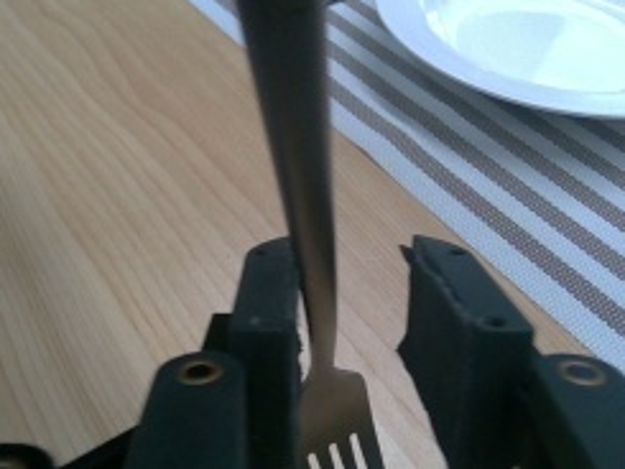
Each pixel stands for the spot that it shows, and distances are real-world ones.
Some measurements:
- distance between pixel (39, 330) and pixel (213, 144): 4.9 inches
- farther item, pixel (478, 396) vs pixel (39, 330): Pixel (39, 330)
- closer to viewer pixel (488, 404) vs pixel (559, 197): Pixel (488, 404)
- pixel (447, 319) ↔ pixel (559, 197) distance: 8.1 inches
- range to pixel (213, 144): 11.5 inches
